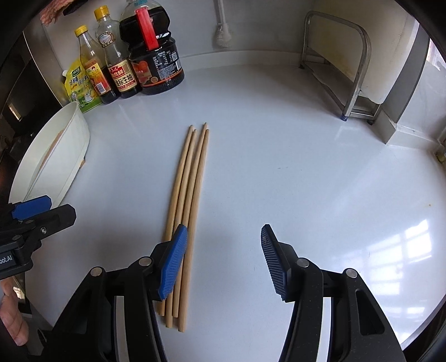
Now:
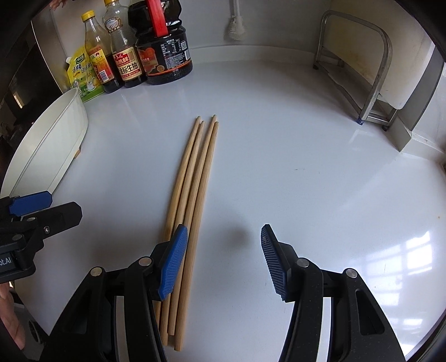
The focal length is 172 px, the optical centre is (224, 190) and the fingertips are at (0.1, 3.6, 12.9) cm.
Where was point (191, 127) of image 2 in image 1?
[185, 135]
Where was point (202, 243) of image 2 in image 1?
[199, 241]
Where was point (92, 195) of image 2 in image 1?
[97, 200]
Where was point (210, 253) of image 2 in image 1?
[207, 249]
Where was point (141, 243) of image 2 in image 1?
[145, 241]
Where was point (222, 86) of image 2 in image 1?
[212, 93]
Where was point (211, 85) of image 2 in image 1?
[202, 93]
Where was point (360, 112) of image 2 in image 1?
[343, 109]
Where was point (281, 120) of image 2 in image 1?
[267, 123]
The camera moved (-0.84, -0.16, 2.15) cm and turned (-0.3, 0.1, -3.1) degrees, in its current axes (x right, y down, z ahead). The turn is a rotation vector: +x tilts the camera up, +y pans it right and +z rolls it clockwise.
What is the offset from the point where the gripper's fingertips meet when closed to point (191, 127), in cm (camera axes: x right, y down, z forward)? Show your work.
Same point in image 1: (185, 135)
Lens distortion: small
With the camera's turn undone = (185, 135) rotated by (0.3, -0.1, 3.1) degrees = (188, 132)
Parallax in y = 132 − 127 = 5 px, too small to triangulate
Estimated depth ≈ 20.2 cm
Right of the camera ≈ -4.1 cm
Down from the camera ≈ -7.8 cm
Offset = (right, down, depth) − fingertips = (-4.1, -7.8, 20.2) − (0.1, 3.6, 12.9) = (-4.2, -11.4, 7.3) cm
Between the fingers? no
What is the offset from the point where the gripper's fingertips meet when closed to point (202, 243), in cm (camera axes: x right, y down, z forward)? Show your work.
Same point in image 1: (199, 241)
Lens distortion: small
With the camera's turn undone = (199, 241) rotated by (0.3, -0.1, 3.1) degrees = (196, 239)
Parallax in x = 196 − 202 = -6 px, too small to triangulate
Estimated depth ≈ 13.5 cm
Right of the camera ≈ -1.7 cm
Down from the camera ≈ 4.4 cm
Offset = (right, down, depth) − fingertips = (-1.7, 4.4, 13.5) − (0.1, 3.6, 12.9) = (-1.8, 0.8, 0.6) cm
Between the fingers? yes
